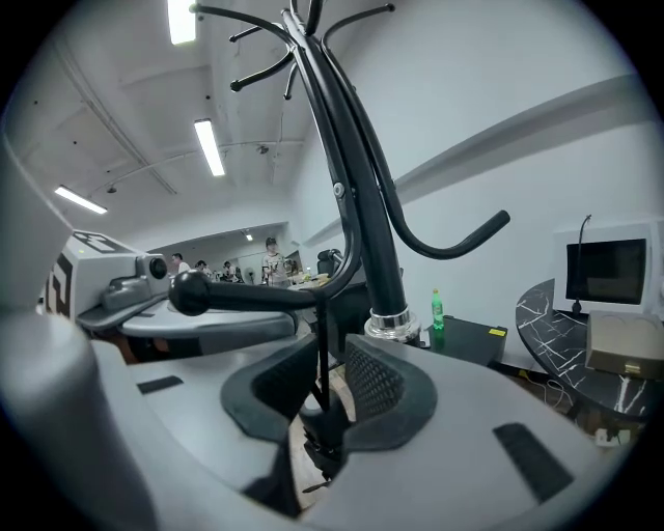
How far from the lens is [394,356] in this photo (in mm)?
71

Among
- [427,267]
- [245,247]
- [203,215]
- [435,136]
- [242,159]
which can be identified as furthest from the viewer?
[245,247]

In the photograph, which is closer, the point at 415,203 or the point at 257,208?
the point at 415,203

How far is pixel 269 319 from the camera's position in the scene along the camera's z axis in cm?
7.9

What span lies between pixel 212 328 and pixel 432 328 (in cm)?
107.3

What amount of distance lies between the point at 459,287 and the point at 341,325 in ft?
2.65

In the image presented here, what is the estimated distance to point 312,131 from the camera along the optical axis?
1.96m

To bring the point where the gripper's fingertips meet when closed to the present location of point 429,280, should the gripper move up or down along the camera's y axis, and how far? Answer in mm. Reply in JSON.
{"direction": "down", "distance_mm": 108}

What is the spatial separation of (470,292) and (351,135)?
1.14 meters

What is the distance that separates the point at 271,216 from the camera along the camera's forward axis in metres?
3.63

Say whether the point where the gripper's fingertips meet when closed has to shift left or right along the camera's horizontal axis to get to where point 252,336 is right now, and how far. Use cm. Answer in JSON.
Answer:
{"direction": "left", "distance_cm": 3.4}

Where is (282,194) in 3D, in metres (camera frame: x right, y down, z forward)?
(-1.239, -1.641, 3.693)

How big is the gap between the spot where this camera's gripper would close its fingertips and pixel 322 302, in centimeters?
2.3

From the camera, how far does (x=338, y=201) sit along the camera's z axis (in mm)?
120

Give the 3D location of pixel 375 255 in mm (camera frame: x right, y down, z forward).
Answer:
(35, -3, 125)

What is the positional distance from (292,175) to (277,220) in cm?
112.4

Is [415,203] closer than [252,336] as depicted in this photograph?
No

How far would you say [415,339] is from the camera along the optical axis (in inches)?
4.87

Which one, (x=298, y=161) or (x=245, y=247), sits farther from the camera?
(x=245, y=247)

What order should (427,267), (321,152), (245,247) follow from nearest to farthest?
(427,267)
(321,152)
(245,247)

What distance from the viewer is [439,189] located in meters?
0.88

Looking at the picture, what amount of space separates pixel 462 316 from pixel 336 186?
48.61 inches

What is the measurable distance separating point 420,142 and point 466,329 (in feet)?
3.75

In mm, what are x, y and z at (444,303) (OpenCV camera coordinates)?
(817, 319, 973)

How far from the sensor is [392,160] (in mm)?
1011

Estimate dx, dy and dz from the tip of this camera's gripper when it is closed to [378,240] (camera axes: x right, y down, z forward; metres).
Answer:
(0.045, -0.069, 0.018)

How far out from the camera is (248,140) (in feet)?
6.61
